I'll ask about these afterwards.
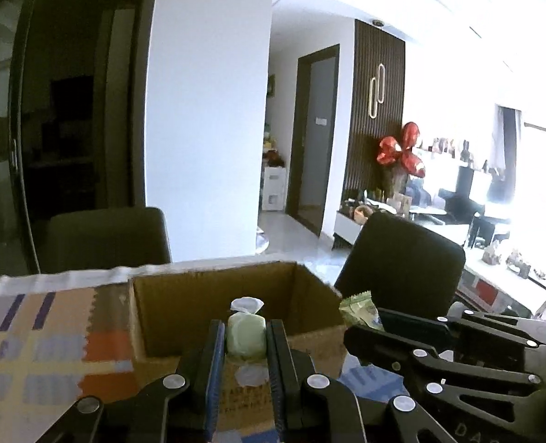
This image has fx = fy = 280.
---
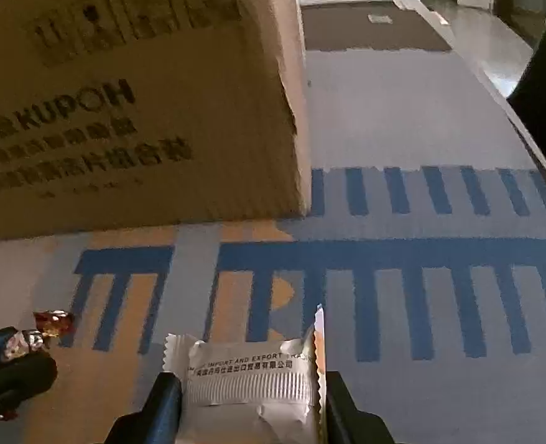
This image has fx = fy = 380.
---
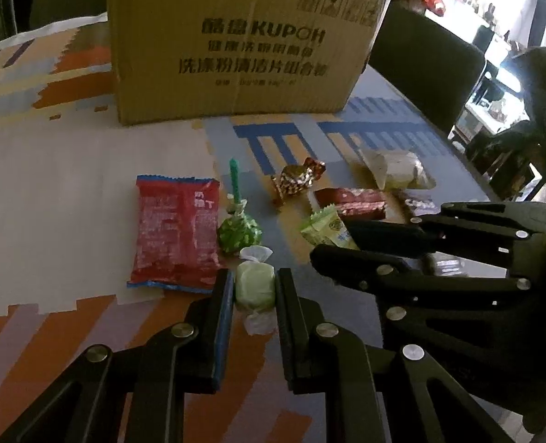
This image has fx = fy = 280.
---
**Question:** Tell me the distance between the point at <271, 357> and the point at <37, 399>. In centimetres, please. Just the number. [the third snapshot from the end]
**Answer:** 40.0

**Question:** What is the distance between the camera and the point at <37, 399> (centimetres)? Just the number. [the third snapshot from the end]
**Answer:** 23.2

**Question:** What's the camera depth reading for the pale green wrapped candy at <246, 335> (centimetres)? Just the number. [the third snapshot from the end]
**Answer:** 12.0

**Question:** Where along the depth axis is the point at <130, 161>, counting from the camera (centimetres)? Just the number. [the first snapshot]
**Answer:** 126.3

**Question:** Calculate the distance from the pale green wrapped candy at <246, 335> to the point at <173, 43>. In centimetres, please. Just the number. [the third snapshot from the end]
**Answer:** 143.5

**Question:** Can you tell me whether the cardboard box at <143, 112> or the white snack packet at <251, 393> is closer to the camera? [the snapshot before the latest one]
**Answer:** white snack packet

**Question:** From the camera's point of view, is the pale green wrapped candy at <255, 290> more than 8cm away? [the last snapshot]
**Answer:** Yep.

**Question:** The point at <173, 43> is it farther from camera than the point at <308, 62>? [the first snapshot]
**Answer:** Nope.

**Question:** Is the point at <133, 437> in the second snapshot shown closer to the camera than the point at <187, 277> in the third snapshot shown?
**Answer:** Yep.

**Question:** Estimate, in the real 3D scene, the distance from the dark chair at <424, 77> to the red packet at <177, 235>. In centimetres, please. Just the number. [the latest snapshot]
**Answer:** 75.9

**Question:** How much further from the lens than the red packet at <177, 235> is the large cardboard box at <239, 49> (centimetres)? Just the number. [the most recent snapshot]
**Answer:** 4.1

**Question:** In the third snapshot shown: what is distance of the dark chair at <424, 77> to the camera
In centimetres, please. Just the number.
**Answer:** 60.9

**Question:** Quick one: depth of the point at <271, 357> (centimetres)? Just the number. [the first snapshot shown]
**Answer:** 9.6

